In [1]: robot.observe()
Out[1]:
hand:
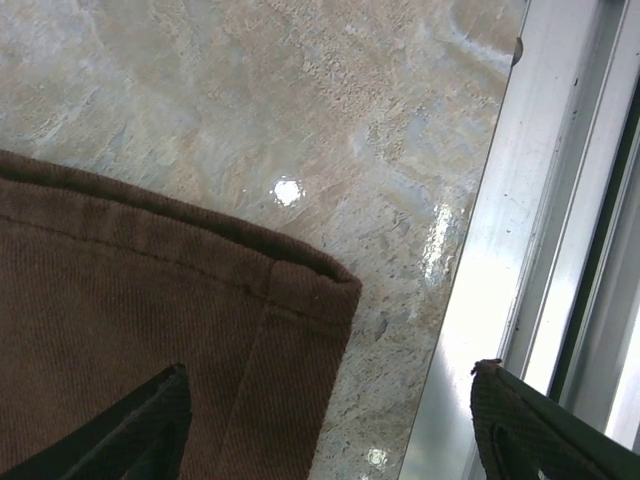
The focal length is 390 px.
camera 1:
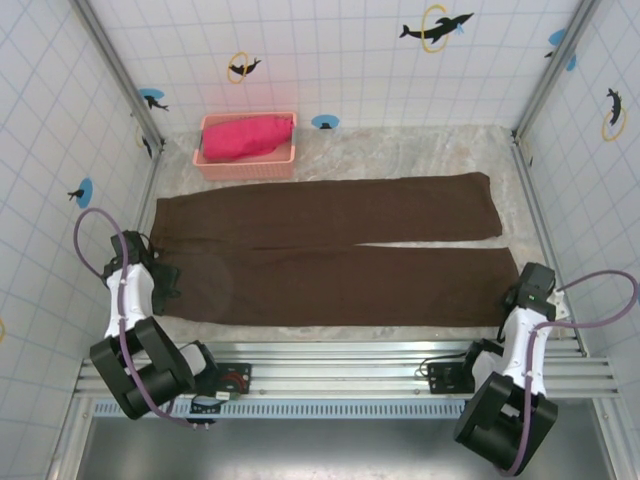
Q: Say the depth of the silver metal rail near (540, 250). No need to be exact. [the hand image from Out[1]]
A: 13 cm.
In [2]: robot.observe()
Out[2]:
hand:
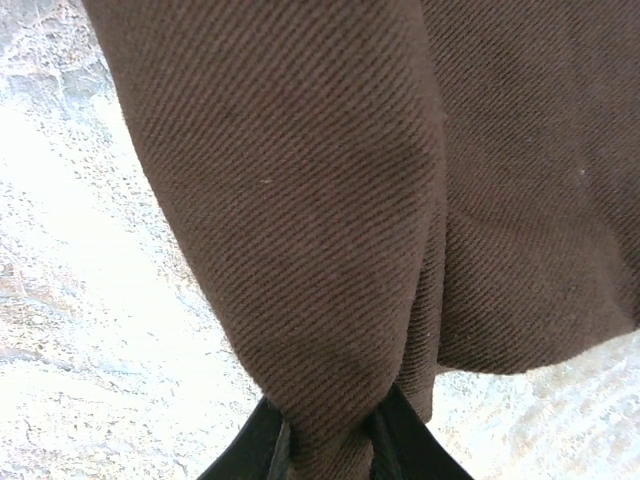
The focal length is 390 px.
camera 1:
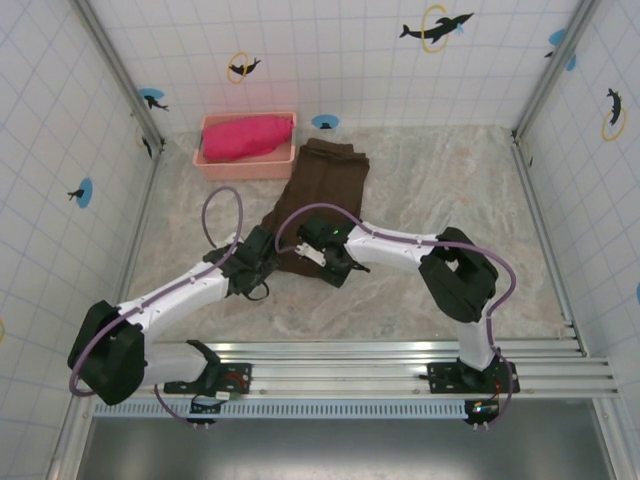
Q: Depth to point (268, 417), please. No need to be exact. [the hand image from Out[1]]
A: 11 cm.
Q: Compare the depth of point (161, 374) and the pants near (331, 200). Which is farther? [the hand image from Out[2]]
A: Point (161, 374).
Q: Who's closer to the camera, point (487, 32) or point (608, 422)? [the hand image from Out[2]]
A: Point (487, 32).
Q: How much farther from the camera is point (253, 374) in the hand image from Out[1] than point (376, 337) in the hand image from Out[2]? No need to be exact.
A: 3 cm.
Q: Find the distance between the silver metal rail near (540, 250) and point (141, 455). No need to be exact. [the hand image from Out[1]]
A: 12 cm.
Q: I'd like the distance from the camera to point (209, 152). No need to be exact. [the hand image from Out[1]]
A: 11 cm.
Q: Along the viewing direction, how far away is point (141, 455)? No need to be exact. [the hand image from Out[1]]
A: 7 cm.
